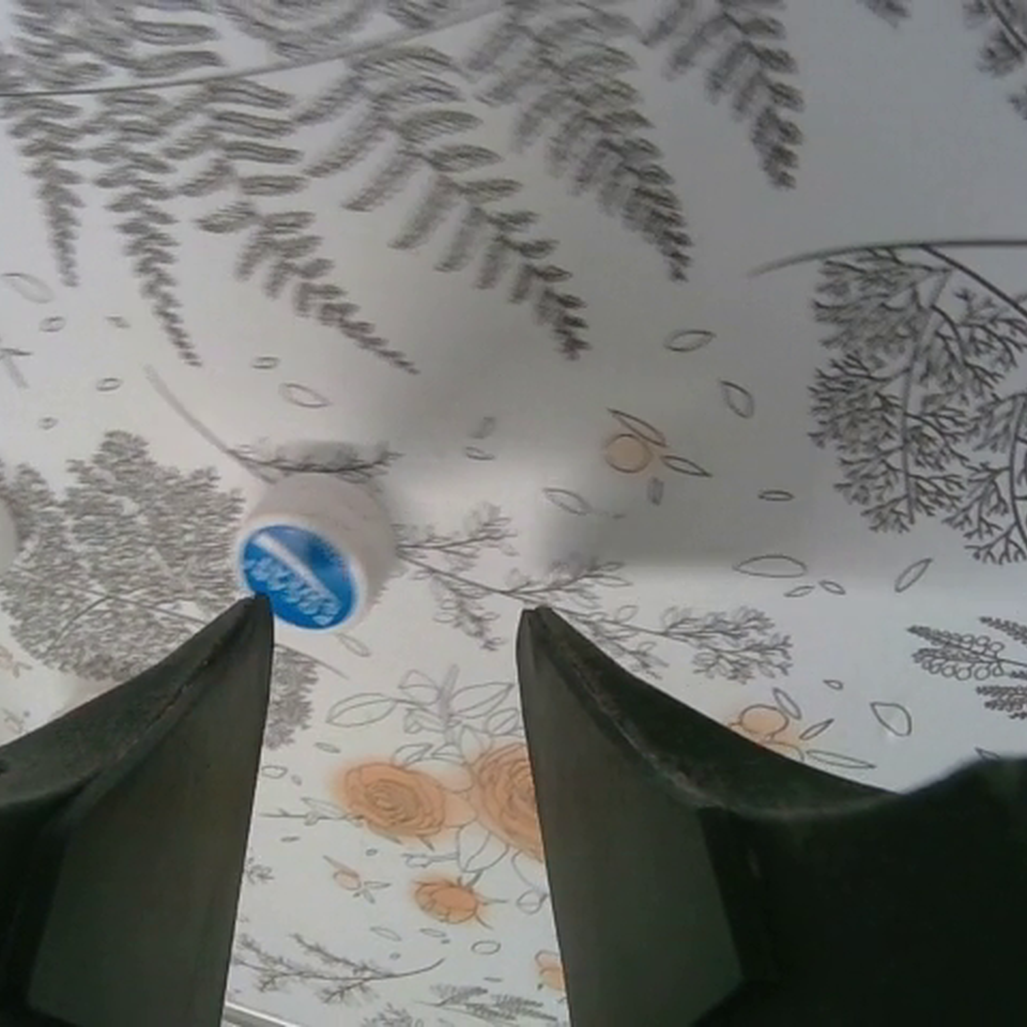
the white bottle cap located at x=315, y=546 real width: 1.1 inches
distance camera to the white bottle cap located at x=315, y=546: 6.1 inches
